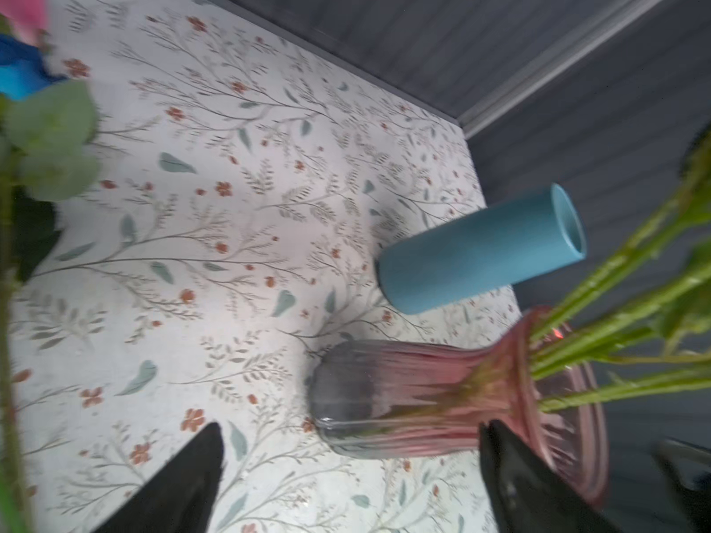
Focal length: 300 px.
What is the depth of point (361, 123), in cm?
48.4
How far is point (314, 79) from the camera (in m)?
0.44
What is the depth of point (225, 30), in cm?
36.3
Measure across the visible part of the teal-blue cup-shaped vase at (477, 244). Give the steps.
Physical span ≈ 7.8 cm
Edge pixels: (467, 215), (492, 289)
Apparent span = sqrt((492 - 467)^2 + (289 - 215)^2) = 78 px
